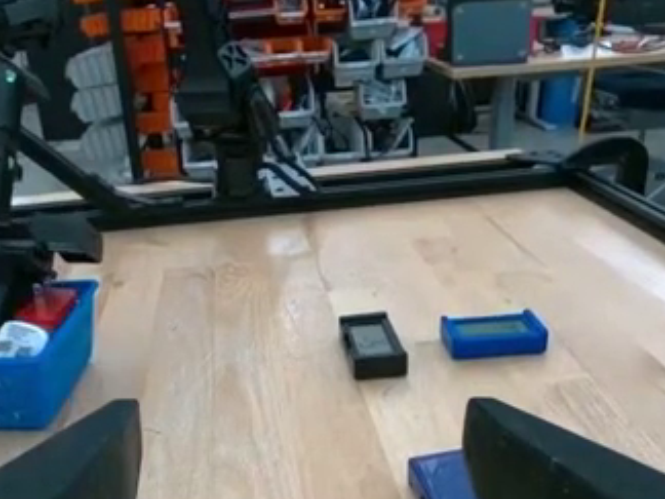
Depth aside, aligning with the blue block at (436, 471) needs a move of 0.083 metres to the right and 0.127 metres down.
